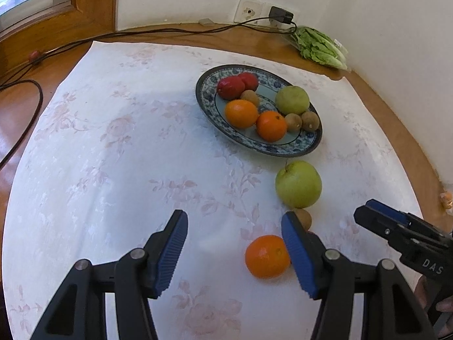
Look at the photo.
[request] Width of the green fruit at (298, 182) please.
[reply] Around 4.3 centimetres, I'd say.
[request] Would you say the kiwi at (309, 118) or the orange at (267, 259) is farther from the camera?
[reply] The kiwi is further away.
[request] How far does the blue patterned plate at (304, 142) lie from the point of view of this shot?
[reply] Roughly 24.3 centimetres.
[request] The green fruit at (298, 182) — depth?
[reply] I'd say 16.9 centimetres.
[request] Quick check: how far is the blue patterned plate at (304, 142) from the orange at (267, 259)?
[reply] Approximately 16.1 centimetres.
